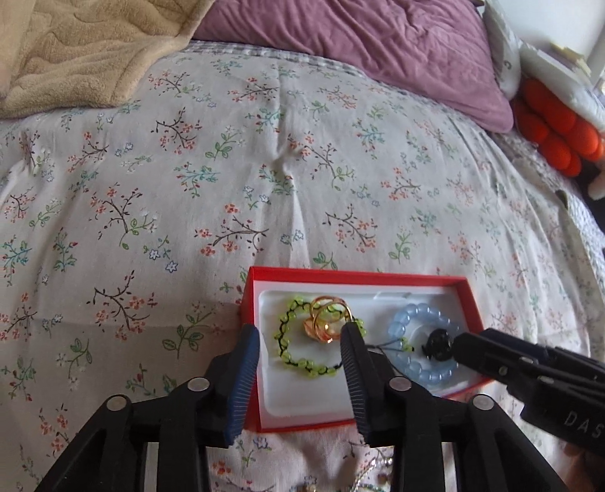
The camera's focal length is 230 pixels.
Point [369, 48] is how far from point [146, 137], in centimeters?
about 45.5 cm
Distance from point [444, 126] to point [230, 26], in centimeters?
about 43.1 cm
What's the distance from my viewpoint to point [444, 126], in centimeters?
about 39.4 cm
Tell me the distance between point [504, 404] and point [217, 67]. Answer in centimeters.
about 53.1 cm
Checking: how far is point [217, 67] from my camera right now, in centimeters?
about 30.3 cm
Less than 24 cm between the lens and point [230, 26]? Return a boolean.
false
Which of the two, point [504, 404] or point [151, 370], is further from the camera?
point [504, 404]
